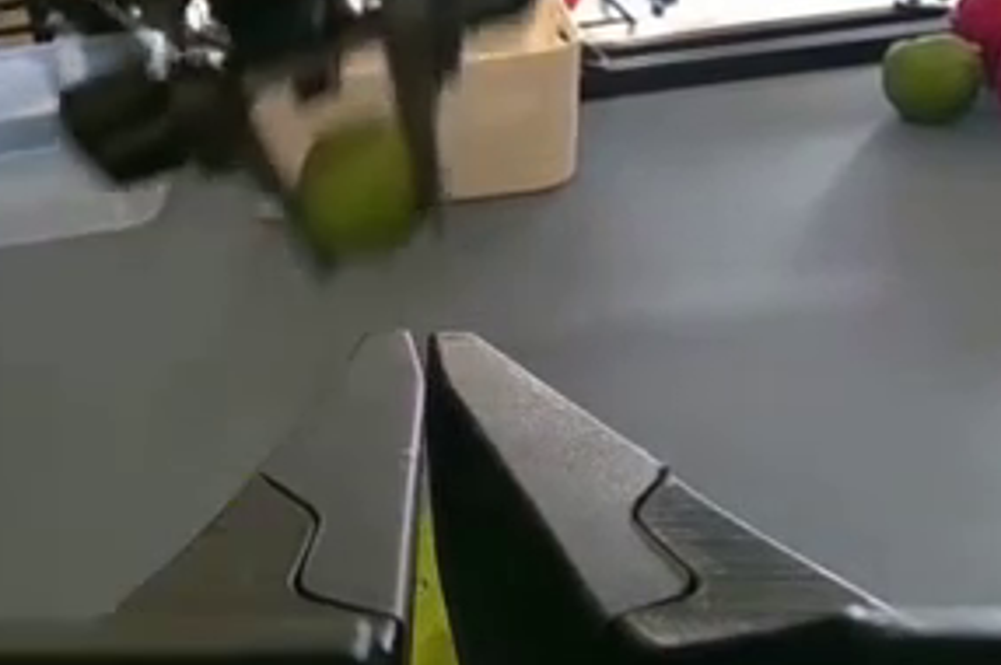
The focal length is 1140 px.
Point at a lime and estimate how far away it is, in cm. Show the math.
Pixel: (936, 64)
Edges: (932, 36), (932, 124)
Size in pixels = 124 - 36 = 88 px
Physical size ≈ 4.7 cm
Depth = focal length · physical size / size in pixels = 1140 · 4.7 / 88 = 60.9 cm
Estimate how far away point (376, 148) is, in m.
0.40
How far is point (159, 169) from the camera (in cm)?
43.6
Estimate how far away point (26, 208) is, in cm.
65.9
